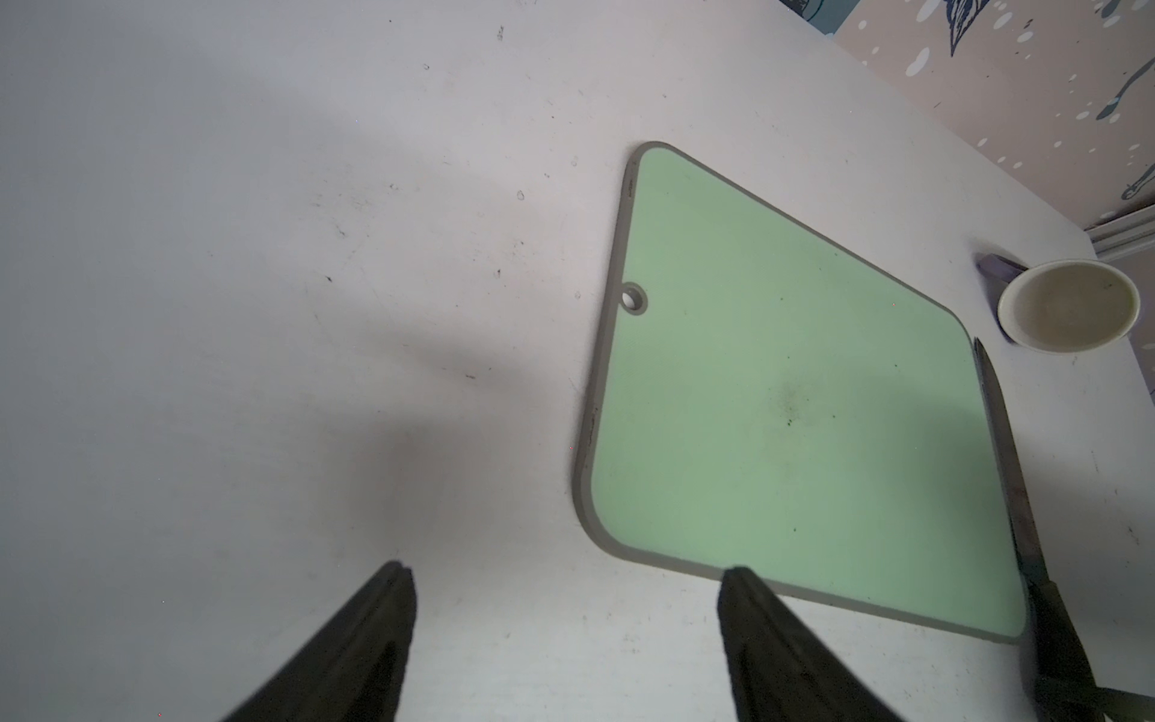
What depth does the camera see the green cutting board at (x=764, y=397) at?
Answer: 23.1 centimeters
